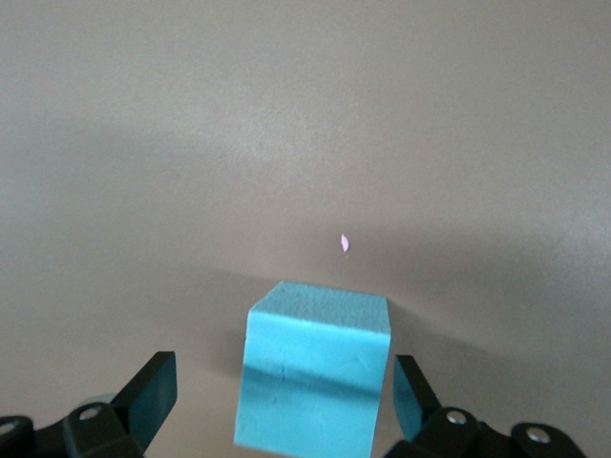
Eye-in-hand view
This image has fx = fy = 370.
Prompt: If I want the fingers aimed exactly at the cyan block located at [317, 339], how do I shift them without going forward? Measure in cm. Number only. Count right and down as positive.
Response: [1.4, -2.0]

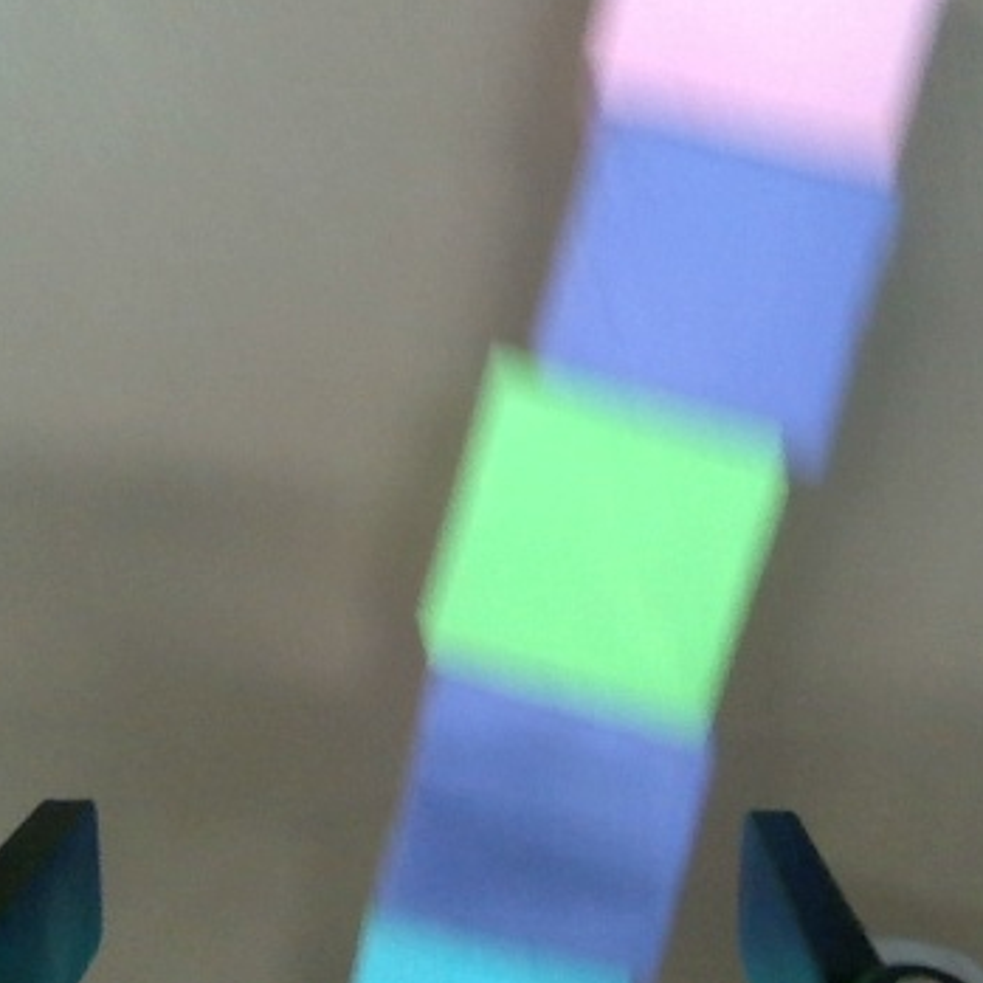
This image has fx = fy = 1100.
Prompt: If I want the fingers aimed exactly at the green block located at [609, 525], how do I shift them without going forward? Measure in cm. Number only. Use signs: + is right and down.
Response: [3.4, -4.3]

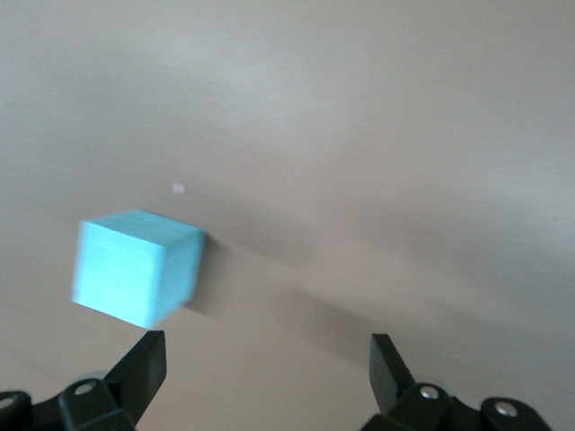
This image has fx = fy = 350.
Prompt: If I want the fingers aimed exactly at the cyan block located at [138, 258], how do I shift them without going forward? Measure in cm. Number only. Use signs: + is right and down.
Response: [-8.9, -3.1]

